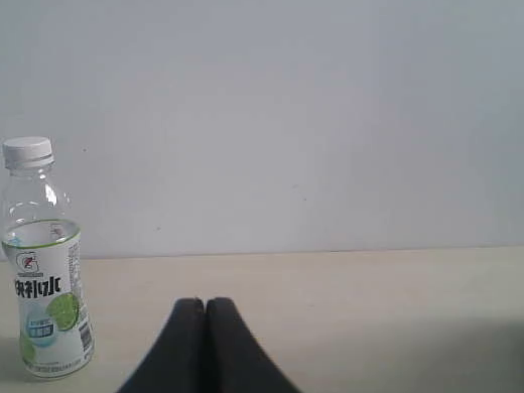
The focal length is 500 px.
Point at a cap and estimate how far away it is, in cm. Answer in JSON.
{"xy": [28, 153], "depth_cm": 40.9}
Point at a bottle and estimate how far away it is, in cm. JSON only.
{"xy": [47, 278], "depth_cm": 42.9}
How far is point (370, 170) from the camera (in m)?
0.666
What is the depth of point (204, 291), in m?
0.625
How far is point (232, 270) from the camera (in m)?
0.672
